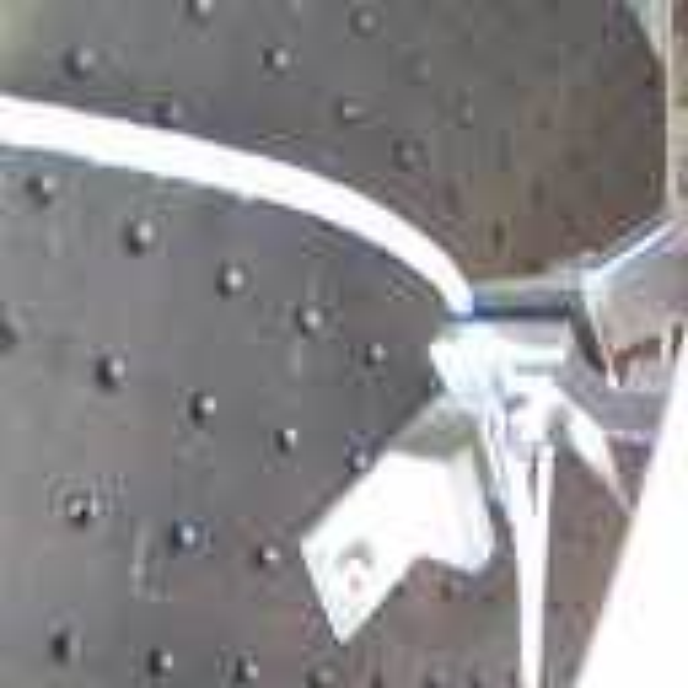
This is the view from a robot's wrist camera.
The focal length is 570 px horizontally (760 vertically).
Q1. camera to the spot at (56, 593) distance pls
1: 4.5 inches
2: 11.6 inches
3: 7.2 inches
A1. 1: 4.5 inches

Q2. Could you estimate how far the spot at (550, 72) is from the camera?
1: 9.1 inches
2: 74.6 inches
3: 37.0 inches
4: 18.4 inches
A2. 1: 9.1 inches

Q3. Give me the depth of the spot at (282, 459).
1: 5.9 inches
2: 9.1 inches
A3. 1: 5.9 inches

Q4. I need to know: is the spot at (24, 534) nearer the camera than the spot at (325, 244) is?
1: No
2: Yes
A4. 2: Yes

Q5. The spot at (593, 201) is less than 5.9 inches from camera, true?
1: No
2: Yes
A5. 1: No

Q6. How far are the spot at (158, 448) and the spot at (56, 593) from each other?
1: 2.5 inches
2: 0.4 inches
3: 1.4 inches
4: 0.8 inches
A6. 3: 1.4 inches

